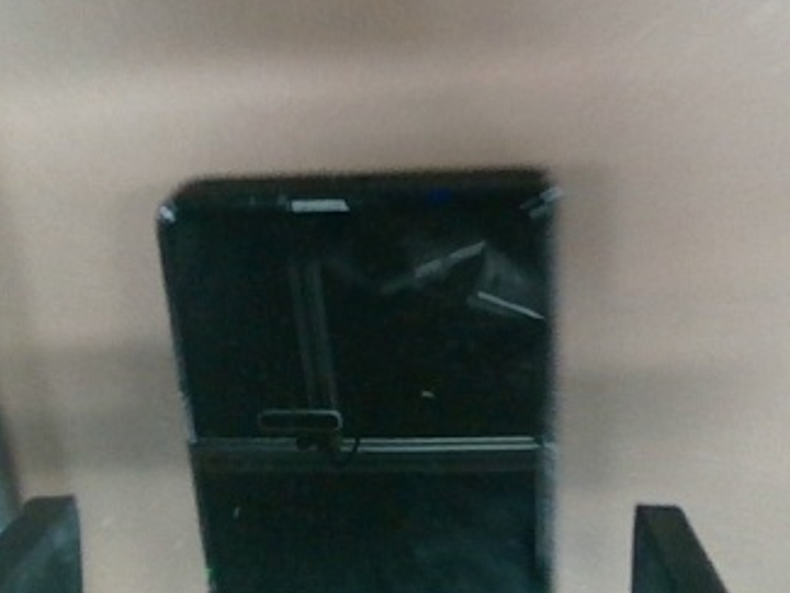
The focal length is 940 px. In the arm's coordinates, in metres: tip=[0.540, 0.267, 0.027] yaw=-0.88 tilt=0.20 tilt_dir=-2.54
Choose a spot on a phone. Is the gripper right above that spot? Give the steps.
Phone: pixel (363, 426)
Going straight down, the gripper lands at: (372, 478)
Gap right in the picture ≈ -0.001 m
Gap up in the picture ≈ 0.011 m
Picture right, in the arm's axes = (cos(yaw), sin(yaw)) = (cos(-0.88), sin(-0.88)) = (0.637, -0.771)
Picture up, in the arm's axes = (-sin(yaw), cos(yaw)) = (0.771, 0.637)
Move = gap right * picture right + gap up * picture up = -0.001 * (0.637, -0.771) + 0.011 * (0.771, 0.637) = (0.008, 0.008) m
Goal = tip + move = (0.540, 0.267) + (0.008, 0.008) = (0.548, 0.275) m
Length of the move = sqrt(0.008^2 + 0.008^2) = 0.011 m
Lined up (within 0.02 m)? 0.011 < 0.02, so yes
